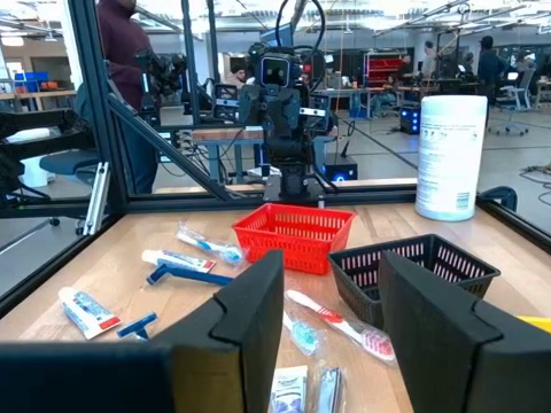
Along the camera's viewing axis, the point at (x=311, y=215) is 0.59m out.
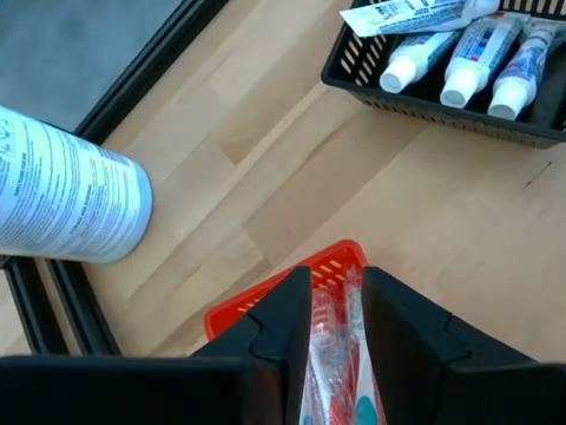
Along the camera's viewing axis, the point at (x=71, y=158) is 0.30m out.
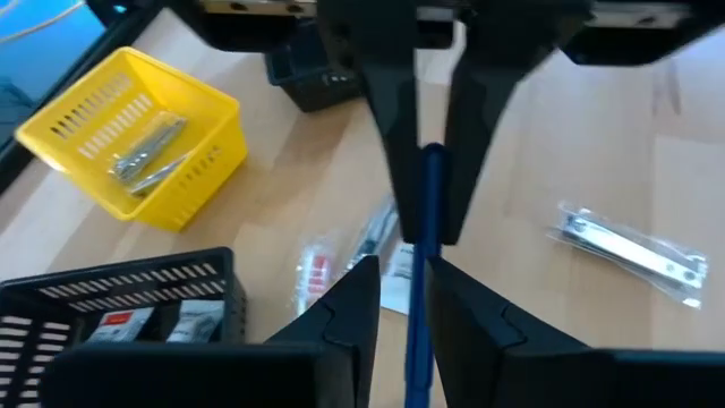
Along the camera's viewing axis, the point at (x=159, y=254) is 0.28m out.
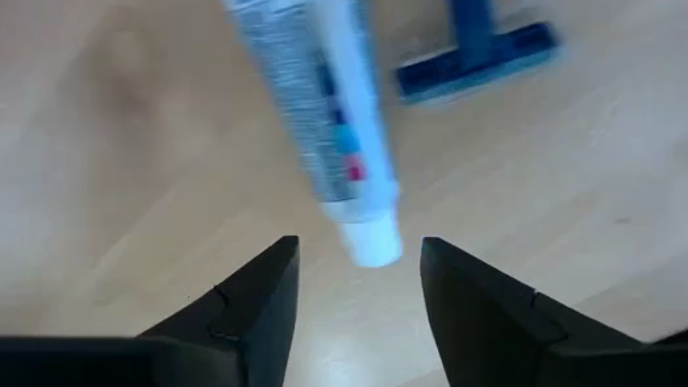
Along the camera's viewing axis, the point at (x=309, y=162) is 0.12m out.
